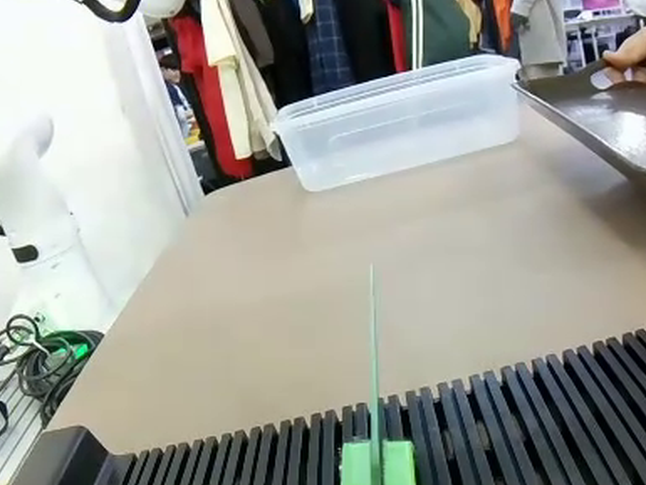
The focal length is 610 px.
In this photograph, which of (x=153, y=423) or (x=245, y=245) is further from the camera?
(x=245, y=245)

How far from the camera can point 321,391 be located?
0.343 metres

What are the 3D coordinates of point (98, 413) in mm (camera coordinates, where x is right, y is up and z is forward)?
(-161, -117, 395)

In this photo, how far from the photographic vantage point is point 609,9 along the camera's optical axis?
7098 mm

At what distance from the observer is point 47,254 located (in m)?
0.857

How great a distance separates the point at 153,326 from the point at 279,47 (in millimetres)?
1587

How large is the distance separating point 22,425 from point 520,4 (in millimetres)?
3091

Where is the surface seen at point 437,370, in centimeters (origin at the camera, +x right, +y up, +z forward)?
(6.3, -7.1, 32.8)

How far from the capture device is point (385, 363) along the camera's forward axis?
35.3 centimetres

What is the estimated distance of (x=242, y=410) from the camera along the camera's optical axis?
13.69 inches

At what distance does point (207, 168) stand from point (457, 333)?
2337 millimetres

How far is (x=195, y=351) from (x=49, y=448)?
178 mm

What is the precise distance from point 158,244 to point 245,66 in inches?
25.96

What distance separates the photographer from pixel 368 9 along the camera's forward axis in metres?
1.821

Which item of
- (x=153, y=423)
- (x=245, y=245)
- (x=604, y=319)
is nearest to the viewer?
(x=604, y=319)

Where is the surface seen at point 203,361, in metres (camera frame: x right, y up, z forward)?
(-0.087, -0.084, 0.425)

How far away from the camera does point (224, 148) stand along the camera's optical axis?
2.132 meters

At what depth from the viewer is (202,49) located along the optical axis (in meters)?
2.017

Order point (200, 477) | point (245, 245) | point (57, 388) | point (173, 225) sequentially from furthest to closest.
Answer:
point (173, 225), point (57, 388), point (245, 245), point (200, 477)

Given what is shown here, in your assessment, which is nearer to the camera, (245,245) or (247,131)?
(245,245)

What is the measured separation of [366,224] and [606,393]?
39.0 centimetres

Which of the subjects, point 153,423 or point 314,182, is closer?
point 153,423

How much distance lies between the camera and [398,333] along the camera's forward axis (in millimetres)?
384
